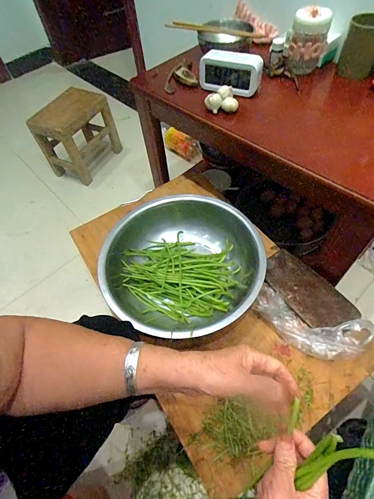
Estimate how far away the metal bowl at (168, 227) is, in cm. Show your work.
Opposite edges: (97, 266), (266, 266)
Real size ≈ 38.0 cm
Size in the image = 266 - 97 = 169 px
Focal length ≈ 290 px
Distance from the camera = focal length * real size / size in the image = 290 * 38.0 / 169 = 65.2 cm
